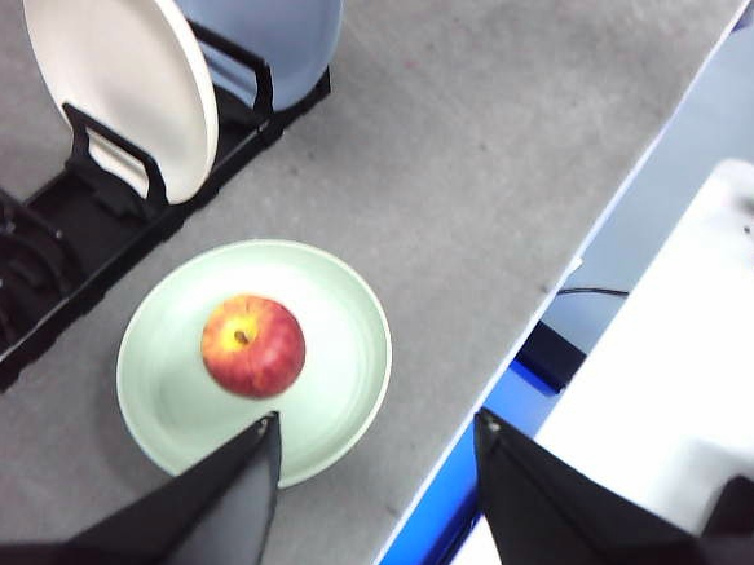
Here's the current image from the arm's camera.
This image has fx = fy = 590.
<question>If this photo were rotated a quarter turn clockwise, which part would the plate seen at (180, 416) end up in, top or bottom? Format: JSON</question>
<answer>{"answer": "top"}</answer>
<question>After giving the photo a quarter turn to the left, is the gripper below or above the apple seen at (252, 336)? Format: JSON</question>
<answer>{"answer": "above"}</answer>
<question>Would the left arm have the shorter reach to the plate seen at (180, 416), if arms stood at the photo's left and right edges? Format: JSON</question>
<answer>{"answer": "yes"}</answer>
